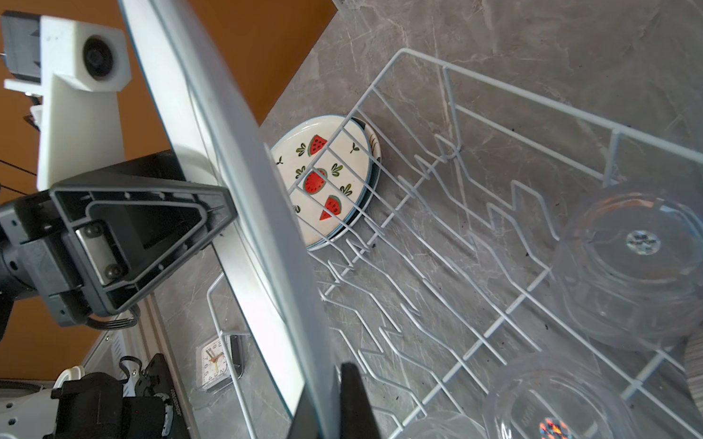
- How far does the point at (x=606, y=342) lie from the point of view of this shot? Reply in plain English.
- Along the camera's viewing axis, the point at (x=606, y=342) is 9.4 inches out.
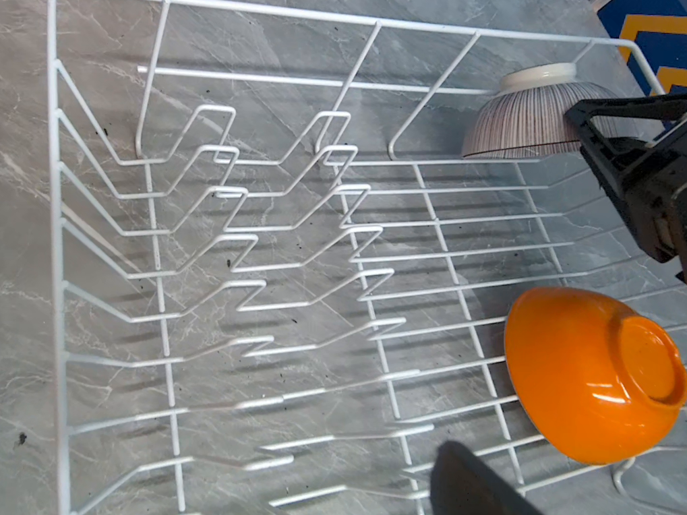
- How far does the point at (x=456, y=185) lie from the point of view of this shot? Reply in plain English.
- Along the camera's viewing axis, the point at (x=456, y=185) is 18.0 inches out.
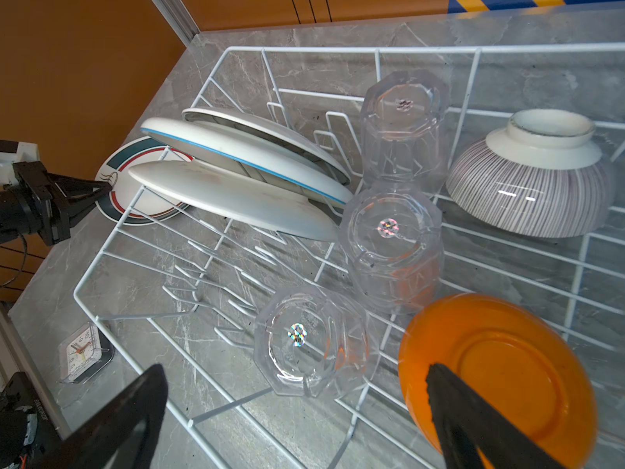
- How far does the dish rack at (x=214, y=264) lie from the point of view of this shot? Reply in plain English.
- Along the camera's viewing axis, the dish rack at (x=214, y=264) is 14.2 inches out.
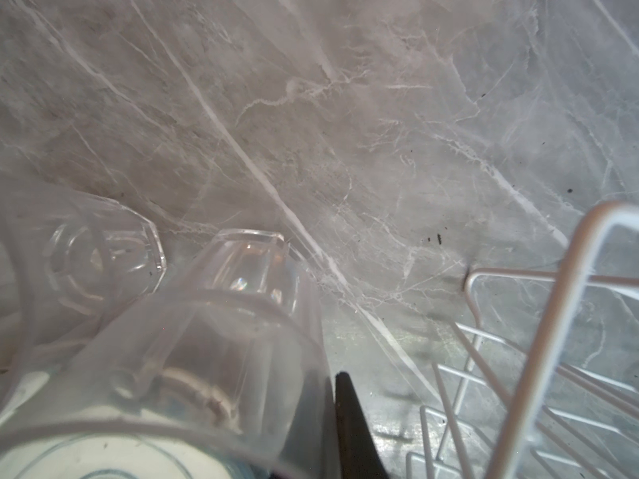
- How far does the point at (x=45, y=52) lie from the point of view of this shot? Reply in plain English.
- Along the camera's viewing axis, the point at (x=45, y=52) is 6.1 inches out.
